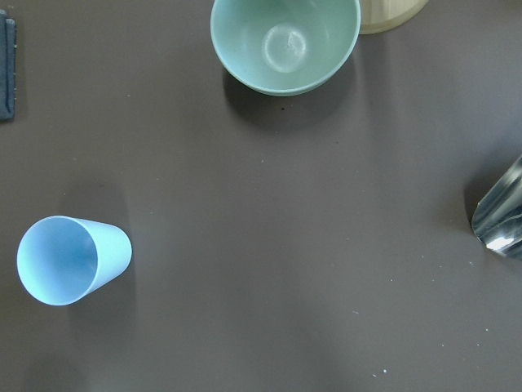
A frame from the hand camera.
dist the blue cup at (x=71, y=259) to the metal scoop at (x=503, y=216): 0.419 m
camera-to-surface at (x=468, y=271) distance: 0.357 m
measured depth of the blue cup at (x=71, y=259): 0.388 m
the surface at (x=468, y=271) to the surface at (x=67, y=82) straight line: 0.464 m
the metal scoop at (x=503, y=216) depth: 0.342 m
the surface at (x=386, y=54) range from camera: 0.380 m
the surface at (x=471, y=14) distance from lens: 0.372 m
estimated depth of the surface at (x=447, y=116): 0.369 m
